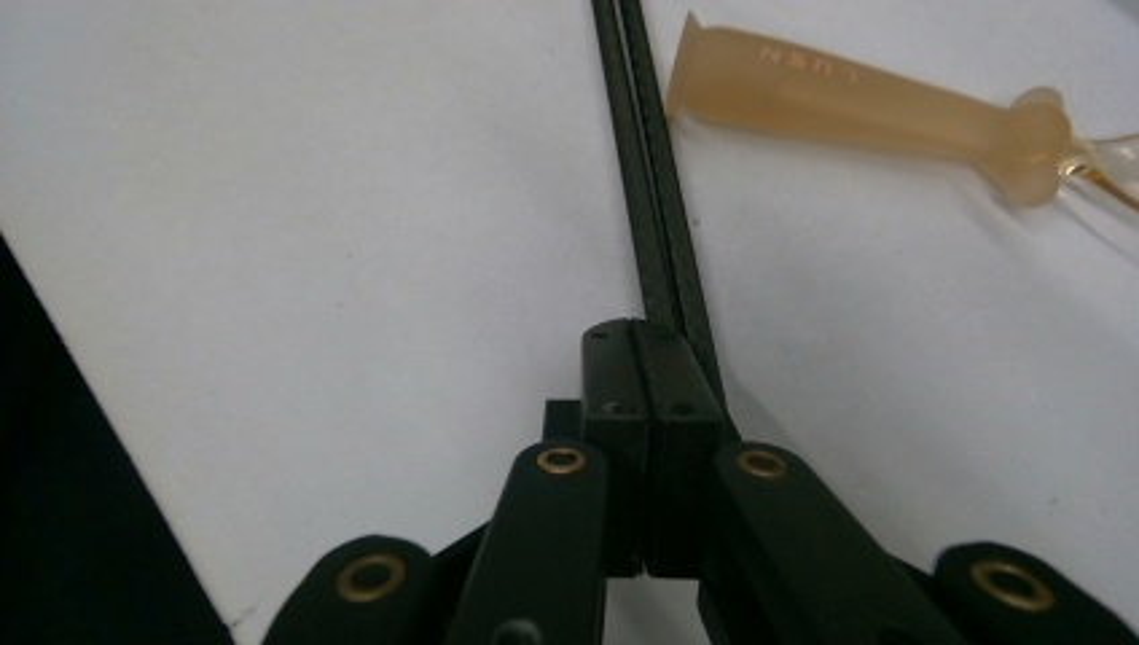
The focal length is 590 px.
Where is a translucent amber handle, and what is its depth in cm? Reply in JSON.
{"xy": [761, 84], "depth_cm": 11.6}
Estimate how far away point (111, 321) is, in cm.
12.9
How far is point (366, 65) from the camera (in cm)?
14.1
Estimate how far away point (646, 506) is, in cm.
7.2
